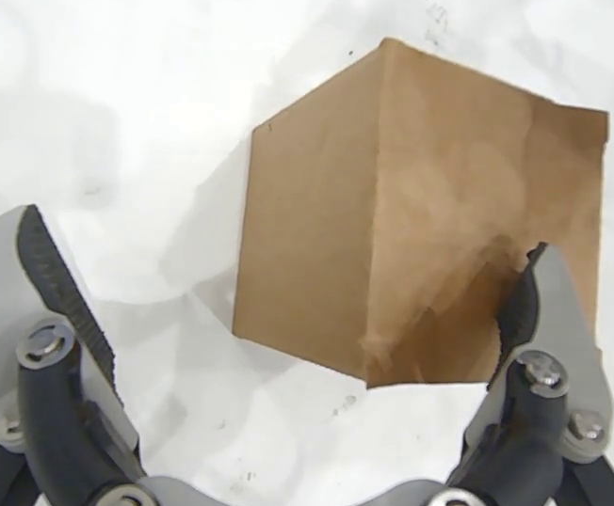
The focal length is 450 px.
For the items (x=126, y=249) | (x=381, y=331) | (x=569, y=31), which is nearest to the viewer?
(x=381, y=331)

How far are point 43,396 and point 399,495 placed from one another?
5.3cm

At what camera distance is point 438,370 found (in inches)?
4.22

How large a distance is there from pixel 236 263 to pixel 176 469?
2.92 inches

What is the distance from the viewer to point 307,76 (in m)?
0.185

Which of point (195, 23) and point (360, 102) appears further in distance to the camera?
point (195, 23)

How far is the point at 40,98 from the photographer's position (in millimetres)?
135

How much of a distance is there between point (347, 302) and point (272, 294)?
0.135 feet

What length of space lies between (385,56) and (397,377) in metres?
0.072

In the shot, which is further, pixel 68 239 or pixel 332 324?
pixel 68 239

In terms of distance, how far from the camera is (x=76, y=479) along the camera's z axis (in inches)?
2.34

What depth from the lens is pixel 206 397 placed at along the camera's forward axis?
0.162 meters

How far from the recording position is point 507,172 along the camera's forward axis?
0.119 m

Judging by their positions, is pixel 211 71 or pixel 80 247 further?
pixel 211 71

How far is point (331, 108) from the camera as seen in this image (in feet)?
0.396

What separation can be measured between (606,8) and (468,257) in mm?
317

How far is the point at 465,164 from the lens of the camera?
0.113m

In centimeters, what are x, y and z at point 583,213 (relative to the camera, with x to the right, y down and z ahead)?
(8.1, -1.2, 13.3)

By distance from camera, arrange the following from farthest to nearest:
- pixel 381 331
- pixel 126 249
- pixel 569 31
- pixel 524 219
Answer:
pixel 569 31
pixel 126 249
pixel 524 219
pixel 381 331

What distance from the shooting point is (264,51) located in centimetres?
17.5

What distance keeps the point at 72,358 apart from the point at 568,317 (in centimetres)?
9.6

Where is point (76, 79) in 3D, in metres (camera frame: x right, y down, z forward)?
(-0.076, -0.057, 0.141)

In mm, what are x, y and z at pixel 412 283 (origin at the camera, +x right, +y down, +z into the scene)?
(24, 7, 104)
